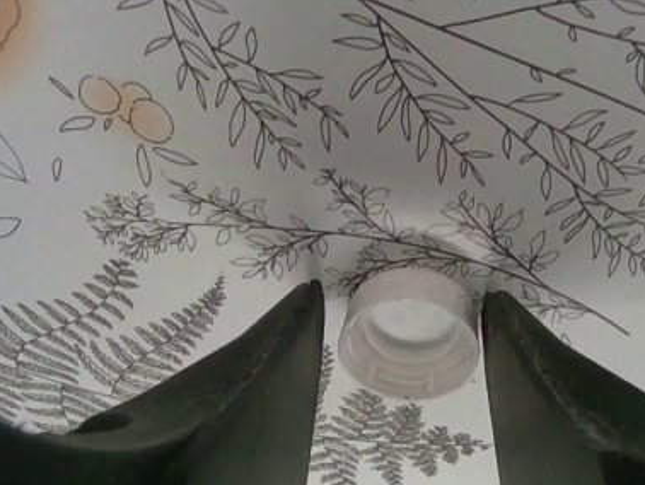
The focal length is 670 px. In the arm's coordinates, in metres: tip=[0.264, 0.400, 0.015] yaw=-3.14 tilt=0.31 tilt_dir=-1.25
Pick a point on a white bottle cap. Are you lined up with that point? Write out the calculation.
White bottle cap: pixel (408, 337)
Going straight down, the gripper lands at: (401, 300)
Error right in the picture: about 0.001 m
Error up in the picture: about -0.010 m
Picture right, in the arm's axes = (cos(yaw), sin(yaw)) = (cos(-3.14), sin(-3.14)) = (-1.000, -0.002)
Picture up, in the arm's axes = (-sin(yaw), cos(yaw)) = (0.002, -1.000)
Move = error right * picture right + error up * picture up = 0.001 * (-1.000, -0.002) + (-0.010) * (0.002, -1.000) = (-0.001, 0.010) m
Target = tip + move = (0.264, 0.400) + (-0.001, 0.010) = (0.263, 0.410) m
Length of the move = sqrt((-0.001)^2 + 0.010^2) = 0.010 m
Lined up (within 0.02 m)? 0.010 < 0.02, so yes
